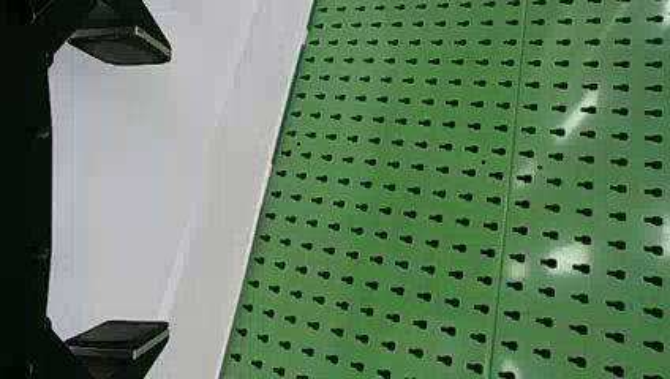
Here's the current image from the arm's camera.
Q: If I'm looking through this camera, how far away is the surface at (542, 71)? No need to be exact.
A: Depth: 27 in.
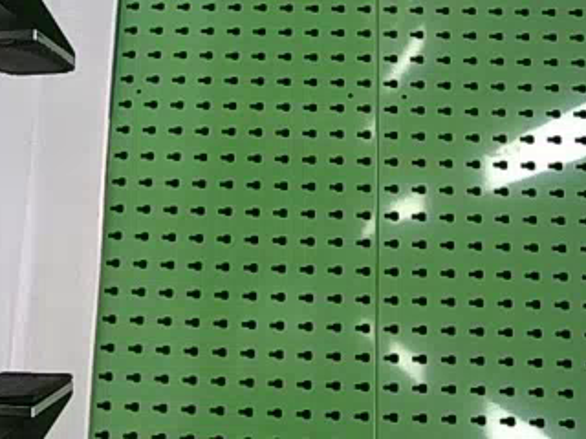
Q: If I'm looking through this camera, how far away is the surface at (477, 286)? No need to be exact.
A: Depth: 28 in.
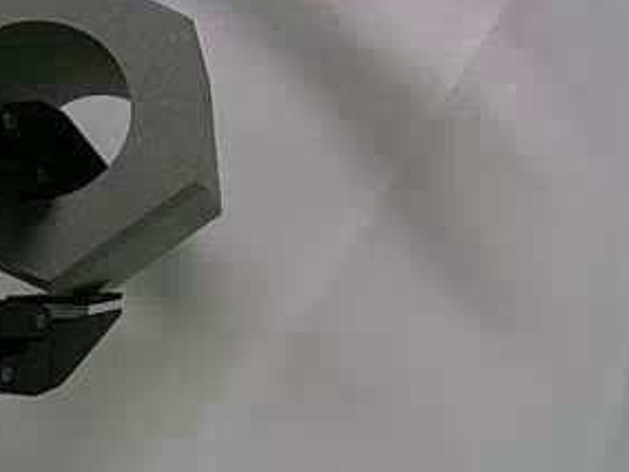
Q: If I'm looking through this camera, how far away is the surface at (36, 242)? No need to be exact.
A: Depth: 5 in.
